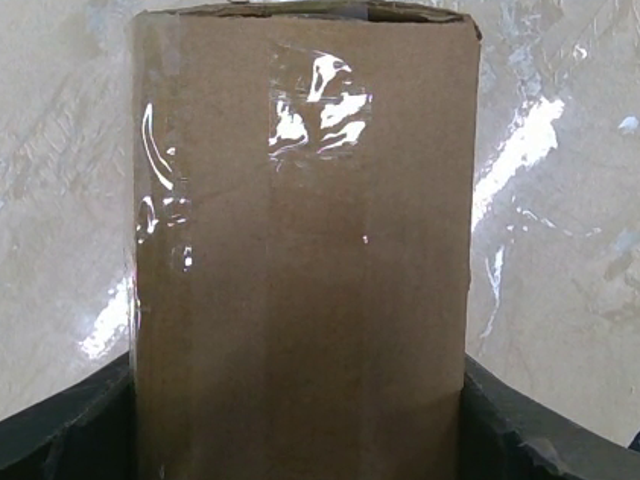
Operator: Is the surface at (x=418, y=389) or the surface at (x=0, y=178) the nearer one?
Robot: The surface at (x=418, y=389) is nearer.
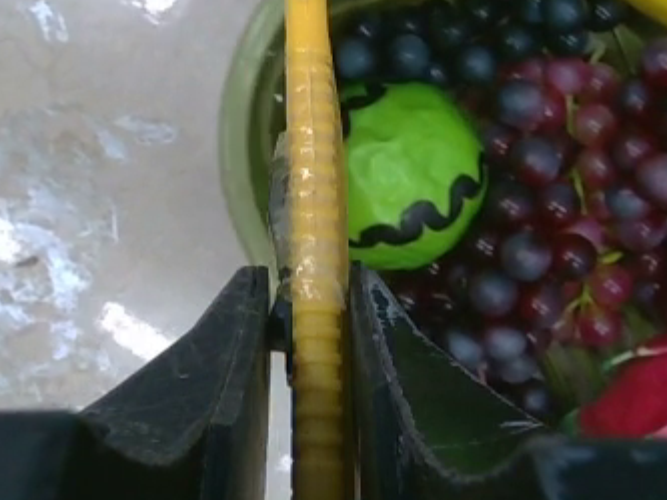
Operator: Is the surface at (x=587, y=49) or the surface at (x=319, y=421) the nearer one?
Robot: The surface at (x=319, y=421) is nearer.
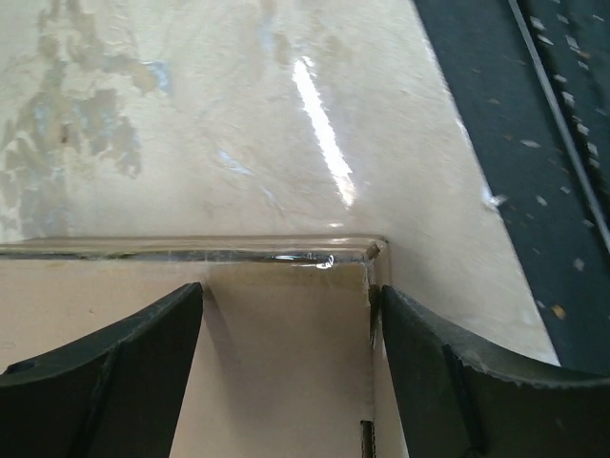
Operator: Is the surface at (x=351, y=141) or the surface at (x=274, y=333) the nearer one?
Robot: The surface at (x=274, y=333) is nearer.
